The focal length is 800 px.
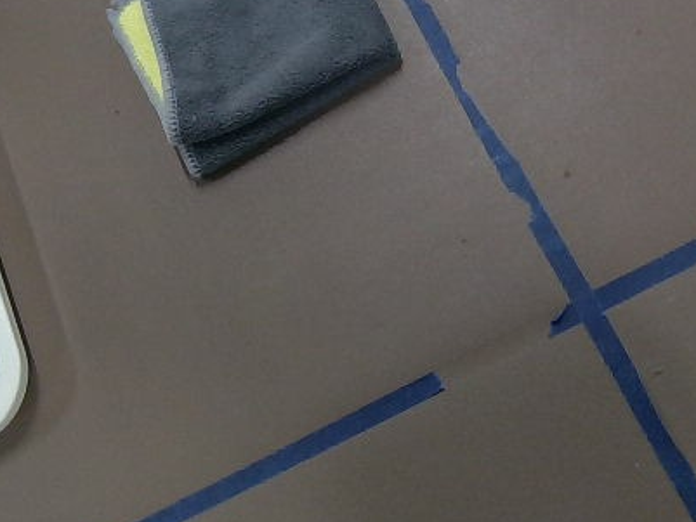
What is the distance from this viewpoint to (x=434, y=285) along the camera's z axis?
366 millimetres

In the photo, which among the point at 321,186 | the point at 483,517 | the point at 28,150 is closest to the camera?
the point at 483,517

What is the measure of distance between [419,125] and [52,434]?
0.238 m

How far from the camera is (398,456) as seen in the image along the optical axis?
1.161ft

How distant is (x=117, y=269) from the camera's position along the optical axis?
1.358 ft

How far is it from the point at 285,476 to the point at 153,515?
0.068 metres

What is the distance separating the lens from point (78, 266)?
0.421 meters

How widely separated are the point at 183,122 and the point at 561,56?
7.21 inches

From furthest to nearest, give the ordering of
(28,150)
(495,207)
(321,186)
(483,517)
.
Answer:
1. (28,150)
2. (321,186)
3. (495,207)
4. (483,517)

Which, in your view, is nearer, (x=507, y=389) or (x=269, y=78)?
(x=507, y=389)

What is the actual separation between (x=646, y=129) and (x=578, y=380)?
0.380 ft

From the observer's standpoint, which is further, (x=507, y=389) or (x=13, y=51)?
(x=13, y=51)

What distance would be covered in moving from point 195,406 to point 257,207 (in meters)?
0.102

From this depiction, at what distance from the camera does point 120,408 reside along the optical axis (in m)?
0.396

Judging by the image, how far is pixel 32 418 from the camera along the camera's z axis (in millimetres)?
409

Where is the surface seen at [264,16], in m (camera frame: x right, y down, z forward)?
(-0.042, -0.125, 0.409)

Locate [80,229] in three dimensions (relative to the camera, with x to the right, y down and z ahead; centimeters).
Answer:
(-14.1, -1.6, 42.5)

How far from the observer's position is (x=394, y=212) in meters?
0.379

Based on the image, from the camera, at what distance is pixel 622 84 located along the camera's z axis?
362mm

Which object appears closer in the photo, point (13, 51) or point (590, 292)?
point (590, 292)

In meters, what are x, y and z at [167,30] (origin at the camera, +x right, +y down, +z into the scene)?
(-0.094, -0.121, 0.421)

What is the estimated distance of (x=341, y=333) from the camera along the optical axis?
1.225ft

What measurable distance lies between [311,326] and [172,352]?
7.2 cm
